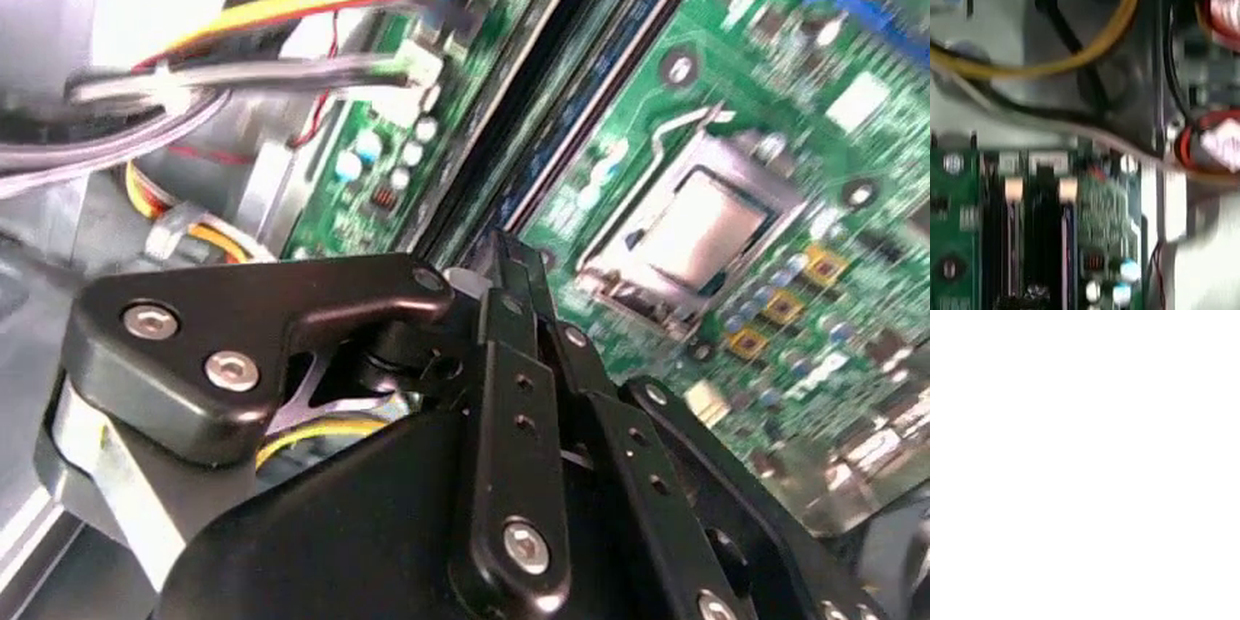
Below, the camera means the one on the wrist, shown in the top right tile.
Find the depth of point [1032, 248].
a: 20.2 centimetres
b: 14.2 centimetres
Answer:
a: 20.2 centimetres
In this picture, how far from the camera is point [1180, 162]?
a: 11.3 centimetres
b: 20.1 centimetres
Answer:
b: 20.1 centimetres
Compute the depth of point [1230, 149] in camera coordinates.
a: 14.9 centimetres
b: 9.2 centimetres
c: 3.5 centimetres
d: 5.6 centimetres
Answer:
a: 14.9 centimetres
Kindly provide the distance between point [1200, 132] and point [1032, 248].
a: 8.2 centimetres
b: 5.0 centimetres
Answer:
a: 8.2 centimetres
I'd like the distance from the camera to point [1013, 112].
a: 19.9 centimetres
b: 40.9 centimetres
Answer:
a: 19.9 centimetres
